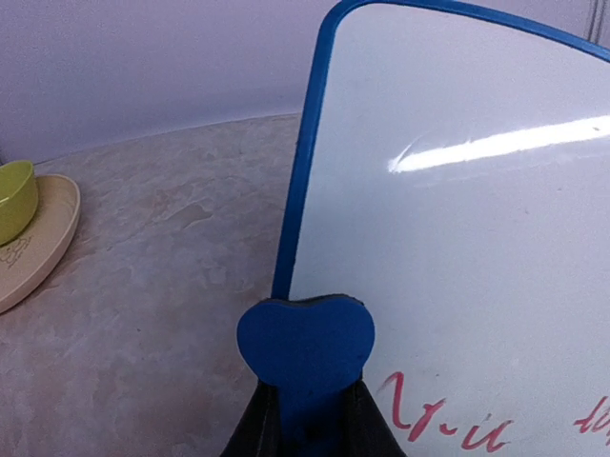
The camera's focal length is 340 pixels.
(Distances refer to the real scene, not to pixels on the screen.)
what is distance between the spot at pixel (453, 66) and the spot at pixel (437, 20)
0.020 m
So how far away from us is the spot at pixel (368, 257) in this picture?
0.112 m
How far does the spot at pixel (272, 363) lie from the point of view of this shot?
0.086 m
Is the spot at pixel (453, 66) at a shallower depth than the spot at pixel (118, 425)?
yes
